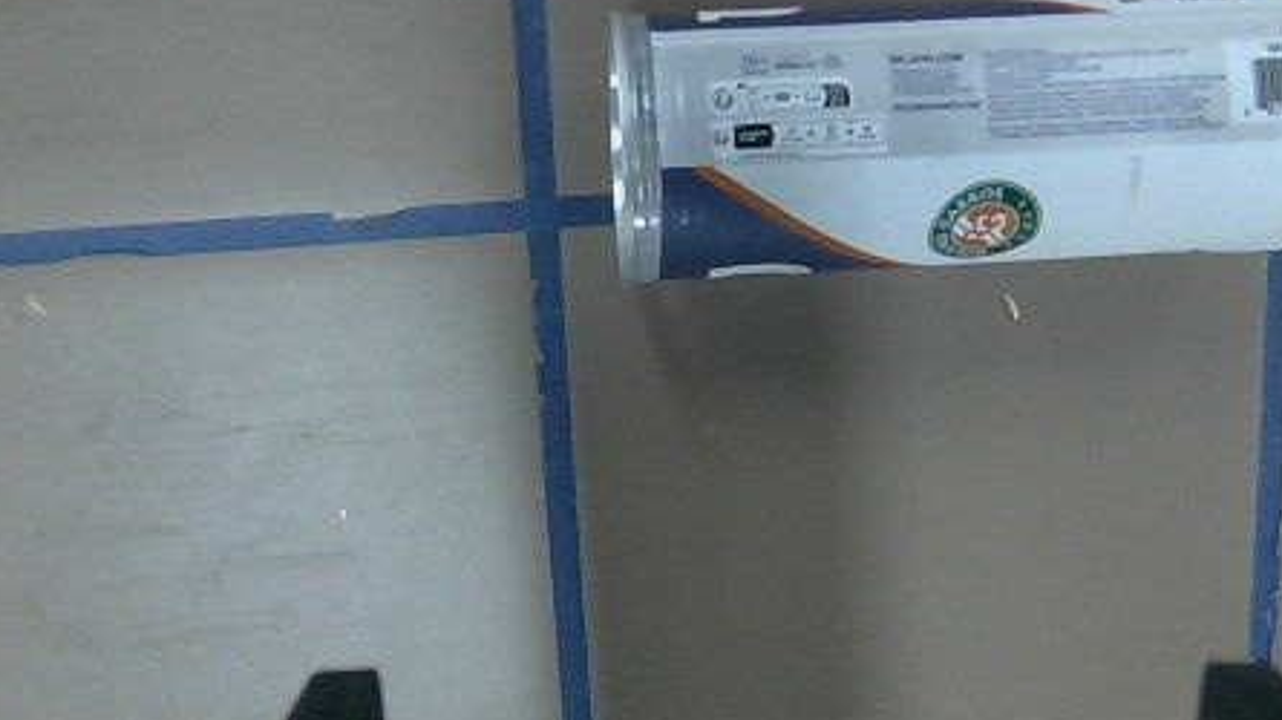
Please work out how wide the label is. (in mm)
approx. 21 mm
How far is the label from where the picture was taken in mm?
approx. 315 mm
